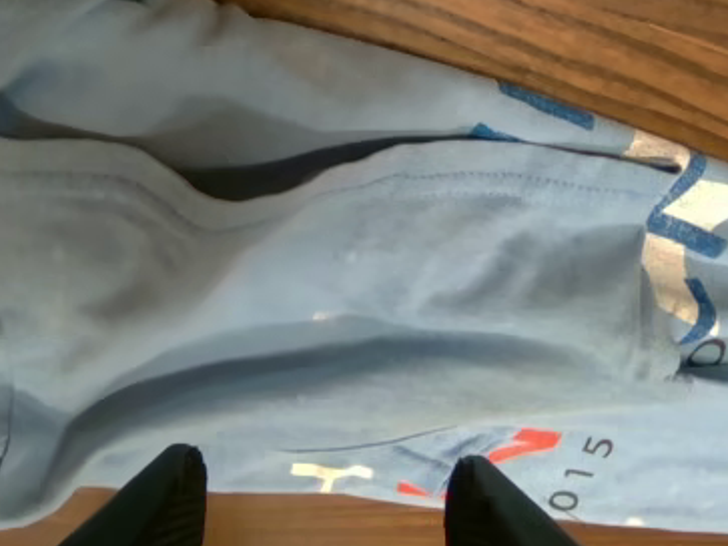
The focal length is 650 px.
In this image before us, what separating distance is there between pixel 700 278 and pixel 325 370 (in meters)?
0.129

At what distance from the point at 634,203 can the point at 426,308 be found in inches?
2.78

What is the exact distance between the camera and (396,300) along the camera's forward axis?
0.674 feet

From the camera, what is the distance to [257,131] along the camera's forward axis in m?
0.170

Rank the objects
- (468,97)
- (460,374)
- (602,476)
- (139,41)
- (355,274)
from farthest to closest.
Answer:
1. (602,476)
2. (460,374)
3. (355,274)
4. (468,97)
5. (139,41)

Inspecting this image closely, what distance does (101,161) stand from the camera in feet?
0.541

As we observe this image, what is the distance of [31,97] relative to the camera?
15.4cm

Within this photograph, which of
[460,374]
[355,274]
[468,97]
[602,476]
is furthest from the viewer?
[602,476]

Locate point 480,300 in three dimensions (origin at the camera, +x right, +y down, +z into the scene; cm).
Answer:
(3.6, 0.8, 20.9)

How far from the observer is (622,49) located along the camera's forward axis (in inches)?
6.87

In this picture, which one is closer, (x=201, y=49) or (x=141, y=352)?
(x=201, y=49)

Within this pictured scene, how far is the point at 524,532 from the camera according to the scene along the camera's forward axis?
0.069 meters

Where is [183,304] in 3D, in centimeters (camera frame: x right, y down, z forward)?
(-5.3, 0.9, 18.9)

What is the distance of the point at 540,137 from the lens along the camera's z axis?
18.4cm

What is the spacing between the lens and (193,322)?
195 millimetres

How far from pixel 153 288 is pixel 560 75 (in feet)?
0.418

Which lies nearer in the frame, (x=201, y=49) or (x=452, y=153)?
(x=201, y=49)

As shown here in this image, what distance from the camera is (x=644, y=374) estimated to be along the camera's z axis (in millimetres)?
236

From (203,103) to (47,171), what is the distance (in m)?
0.044

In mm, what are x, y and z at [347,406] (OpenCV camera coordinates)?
(-6, 45, 223)

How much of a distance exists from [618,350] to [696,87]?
9.0cm

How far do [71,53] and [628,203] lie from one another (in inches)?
6.34
